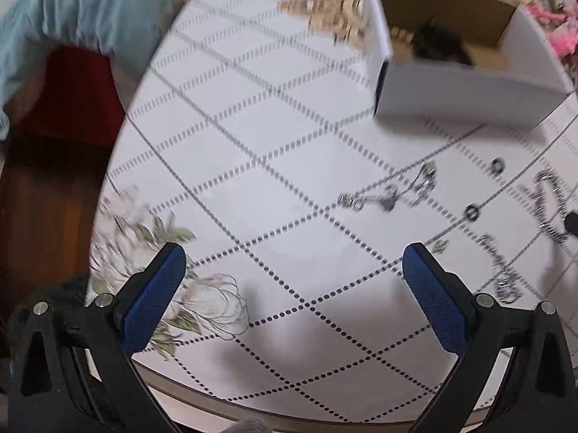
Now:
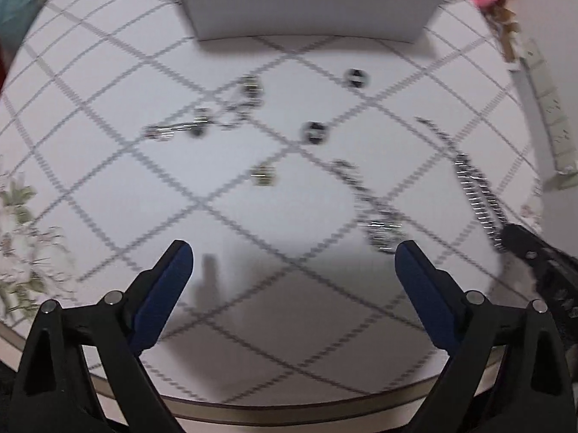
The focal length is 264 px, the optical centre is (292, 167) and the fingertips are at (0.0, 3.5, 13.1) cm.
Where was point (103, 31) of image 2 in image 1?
[265, 81]
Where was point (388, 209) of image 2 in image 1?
[511, 271]
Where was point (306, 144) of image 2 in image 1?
[466, 222]
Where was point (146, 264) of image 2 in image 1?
[333, 314]
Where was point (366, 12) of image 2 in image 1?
[509, 110]
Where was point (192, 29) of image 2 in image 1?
[374, 106]
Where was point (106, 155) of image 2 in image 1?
[297, 215]
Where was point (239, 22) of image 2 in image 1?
[418, 111]
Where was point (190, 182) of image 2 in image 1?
[380, 248]
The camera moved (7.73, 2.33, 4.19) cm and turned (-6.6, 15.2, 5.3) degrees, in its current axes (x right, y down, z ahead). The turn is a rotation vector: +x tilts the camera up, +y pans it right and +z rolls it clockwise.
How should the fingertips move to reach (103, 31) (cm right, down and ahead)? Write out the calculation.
In image 1: (265, 81)
Lens distortion: too large to triangulate
Estimated depth ~ 16.5 cm
Right of the camera ~ -16.9 cm
Down from the camera ~ -12.2 cm
From the fingertips = (right, down, depth) - fingertips = (-16.9, -12.2, 16.5) - (0.0, 3.5, 13.1) = (-16.9, -15.7, 3.4) cm
Between the fingers? no
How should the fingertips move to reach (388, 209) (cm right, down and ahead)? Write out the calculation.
In image 1: (511, 271)
Lens distortion: too large to triangulate
Estimated depth ~ 15.2 cm
Right of the camera ~ 5.8 cm
Down from the camera ~ 2.5 cm
From the fingertips = (right, down, depth) - fingertips = (5.8, 2.5, 15.2) - (0.0, 3.5, 13.1) = (5.8, -1.0, 2.1) cm
Between the fingers? no
